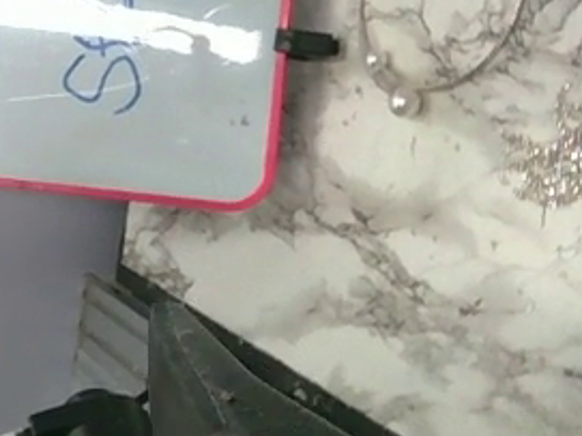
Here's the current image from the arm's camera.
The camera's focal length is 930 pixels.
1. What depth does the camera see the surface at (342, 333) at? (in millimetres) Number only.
536
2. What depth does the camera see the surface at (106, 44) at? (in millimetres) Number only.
550
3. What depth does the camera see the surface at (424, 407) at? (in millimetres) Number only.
486
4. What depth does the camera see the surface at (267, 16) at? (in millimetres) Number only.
542
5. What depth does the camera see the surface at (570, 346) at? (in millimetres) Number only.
420
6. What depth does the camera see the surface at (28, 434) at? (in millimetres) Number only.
502
